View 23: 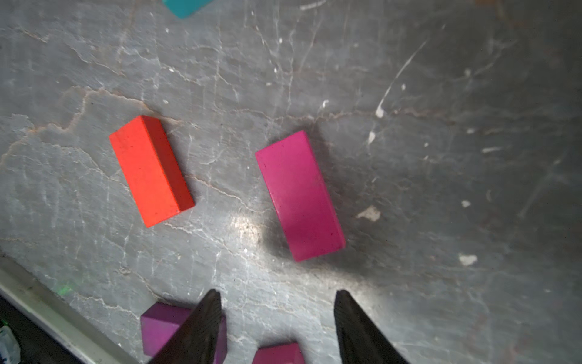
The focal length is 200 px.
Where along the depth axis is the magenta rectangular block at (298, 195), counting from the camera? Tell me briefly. Estimated at 10.7 centimeters.
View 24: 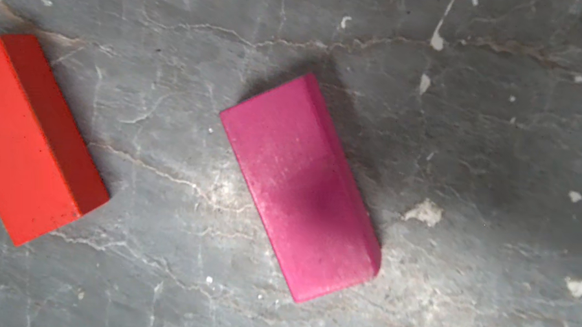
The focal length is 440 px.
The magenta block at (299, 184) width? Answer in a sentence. I'd put it at 3.0 centimeters.
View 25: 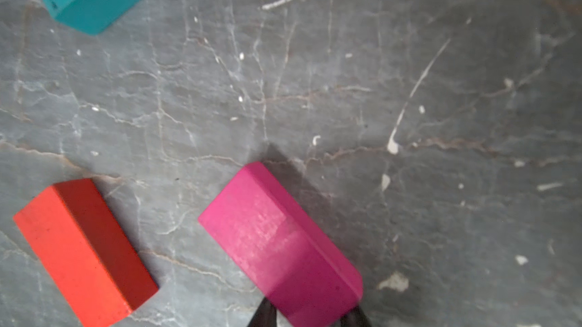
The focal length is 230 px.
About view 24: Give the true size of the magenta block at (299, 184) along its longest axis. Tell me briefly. Roughly 6.0 centimeters at its longest.
